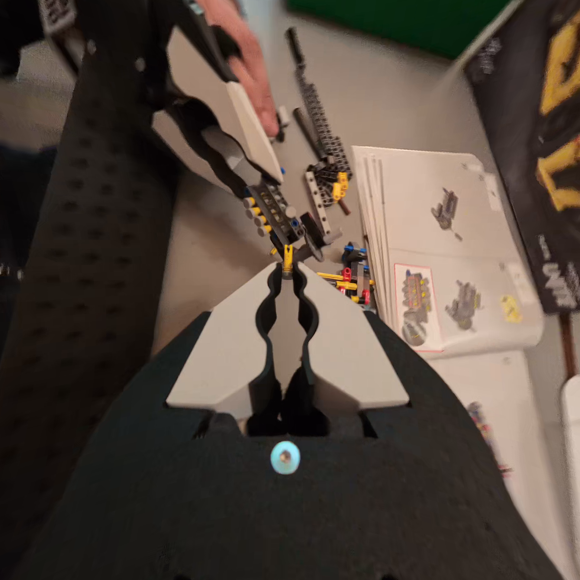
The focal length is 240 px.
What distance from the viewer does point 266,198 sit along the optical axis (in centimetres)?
19.3

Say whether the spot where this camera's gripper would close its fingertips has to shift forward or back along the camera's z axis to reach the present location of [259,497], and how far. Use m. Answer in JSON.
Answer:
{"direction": "back", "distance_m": 0.108}

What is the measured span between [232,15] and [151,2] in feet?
0.169

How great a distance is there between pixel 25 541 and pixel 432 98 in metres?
0.617

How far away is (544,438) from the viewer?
29.6cm

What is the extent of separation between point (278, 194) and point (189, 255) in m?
0.114

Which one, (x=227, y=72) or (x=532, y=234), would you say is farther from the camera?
(x=532, y=234)

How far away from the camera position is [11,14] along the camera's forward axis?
121mm

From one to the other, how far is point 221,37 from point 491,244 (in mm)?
359

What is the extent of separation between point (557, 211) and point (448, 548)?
1.375ft

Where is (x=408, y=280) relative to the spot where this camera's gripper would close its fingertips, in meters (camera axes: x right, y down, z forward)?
(0.138, 0.004, 0.129)

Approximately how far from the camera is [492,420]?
0.279 meters

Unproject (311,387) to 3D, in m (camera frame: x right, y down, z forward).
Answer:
(0.006, 0.028, 0.071)

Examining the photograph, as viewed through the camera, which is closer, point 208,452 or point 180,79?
point 208,452

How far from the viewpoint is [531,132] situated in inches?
12.12

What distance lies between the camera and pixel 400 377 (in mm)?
70

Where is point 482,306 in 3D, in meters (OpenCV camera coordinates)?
(0.225, 0.019, 0.285)

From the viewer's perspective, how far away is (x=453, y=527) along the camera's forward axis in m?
0.041

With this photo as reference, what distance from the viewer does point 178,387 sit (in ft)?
0.221

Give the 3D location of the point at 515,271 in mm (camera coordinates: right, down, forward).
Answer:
(282, -24, 304)

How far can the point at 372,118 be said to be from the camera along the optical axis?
0.319 metres

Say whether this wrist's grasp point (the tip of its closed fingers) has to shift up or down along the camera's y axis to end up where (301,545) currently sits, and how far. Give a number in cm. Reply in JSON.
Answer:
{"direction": "down", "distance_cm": 5.6}

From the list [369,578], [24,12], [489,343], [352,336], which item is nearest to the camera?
[369,578]

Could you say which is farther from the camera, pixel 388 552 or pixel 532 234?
pixel 532 234

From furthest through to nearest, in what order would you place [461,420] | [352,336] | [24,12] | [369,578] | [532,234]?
[532,234] > [24,12] > [352,336] > [461,420] > [369,578]

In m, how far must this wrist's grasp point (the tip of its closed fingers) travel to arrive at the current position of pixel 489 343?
0.266

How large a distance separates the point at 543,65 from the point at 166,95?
422mm
